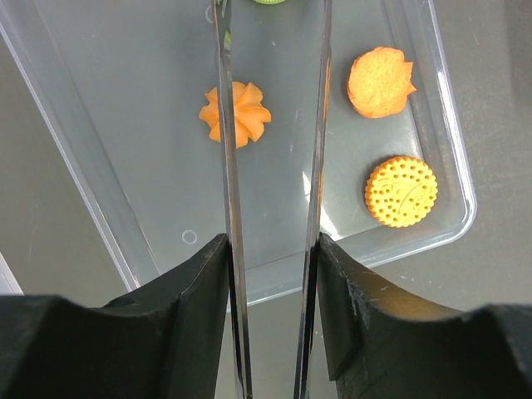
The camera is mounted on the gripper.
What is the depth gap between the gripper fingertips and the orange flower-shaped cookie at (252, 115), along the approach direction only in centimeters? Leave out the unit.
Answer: 9.0
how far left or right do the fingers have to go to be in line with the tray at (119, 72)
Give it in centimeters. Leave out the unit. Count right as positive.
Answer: -10.2
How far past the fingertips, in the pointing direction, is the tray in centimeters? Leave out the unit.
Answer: 11.8
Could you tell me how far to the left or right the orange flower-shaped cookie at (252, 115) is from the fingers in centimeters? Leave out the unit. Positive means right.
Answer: -1.3
